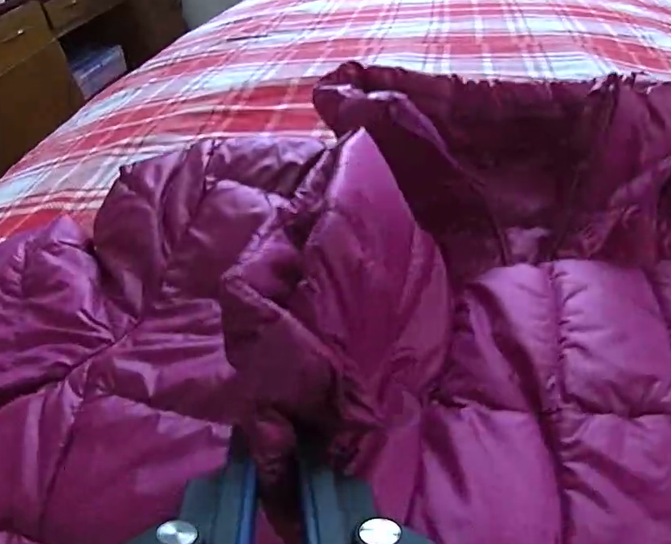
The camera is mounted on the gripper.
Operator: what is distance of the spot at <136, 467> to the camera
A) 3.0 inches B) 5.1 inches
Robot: B
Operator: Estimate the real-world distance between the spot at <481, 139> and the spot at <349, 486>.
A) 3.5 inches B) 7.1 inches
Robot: B
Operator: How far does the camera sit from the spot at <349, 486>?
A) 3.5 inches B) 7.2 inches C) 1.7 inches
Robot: A
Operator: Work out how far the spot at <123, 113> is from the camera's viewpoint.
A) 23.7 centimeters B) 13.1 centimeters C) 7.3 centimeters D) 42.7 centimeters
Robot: D
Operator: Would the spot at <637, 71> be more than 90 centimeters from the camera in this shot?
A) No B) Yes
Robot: A
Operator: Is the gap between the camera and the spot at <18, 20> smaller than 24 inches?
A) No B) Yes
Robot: A
